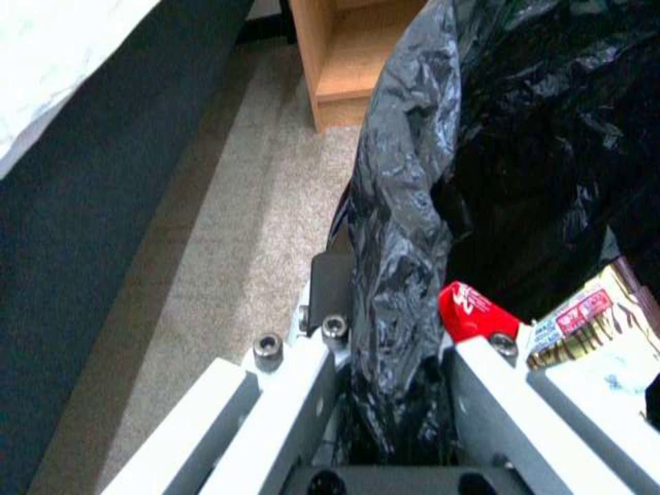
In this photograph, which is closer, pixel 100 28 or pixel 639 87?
pixel 639 87

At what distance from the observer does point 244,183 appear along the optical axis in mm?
721

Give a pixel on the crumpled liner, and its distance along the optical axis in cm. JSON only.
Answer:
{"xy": [399, 207], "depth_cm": 8.9}

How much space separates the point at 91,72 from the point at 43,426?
0.756 ft

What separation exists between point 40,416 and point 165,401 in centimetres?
23.6

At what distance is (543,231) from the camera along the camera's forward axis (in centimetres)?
22.4

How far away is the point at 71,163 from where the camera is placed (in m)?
0.301

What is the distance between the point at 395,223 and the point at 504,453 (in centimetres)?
4.5

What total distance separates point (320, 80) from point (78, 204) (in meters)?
0.526

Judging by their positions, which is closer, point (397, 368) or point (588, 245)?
point (397, 368)

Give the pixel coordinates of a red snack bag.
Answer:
(474, 310)

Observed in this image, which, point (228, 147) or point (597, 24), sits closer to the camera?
point (597, 24)

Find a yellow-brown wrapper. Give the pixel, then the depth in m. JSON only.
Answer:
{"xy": [591, 323], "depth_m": 0.214}

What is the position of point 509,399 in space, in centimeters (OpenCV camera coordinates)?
(3.8, 2.4, 7.0)

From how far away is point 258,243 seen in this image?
24.65 inches

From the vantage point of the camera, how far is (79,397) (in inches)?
21.28

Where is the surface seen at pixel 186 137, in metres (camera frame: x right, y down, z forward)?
(-0.200, -0.115, 0.472)

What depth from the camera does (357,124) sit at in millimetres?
737

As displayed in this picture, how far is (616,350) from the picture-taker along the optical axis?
20.4 cm

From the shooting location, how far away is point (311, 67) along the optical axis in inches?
26.75
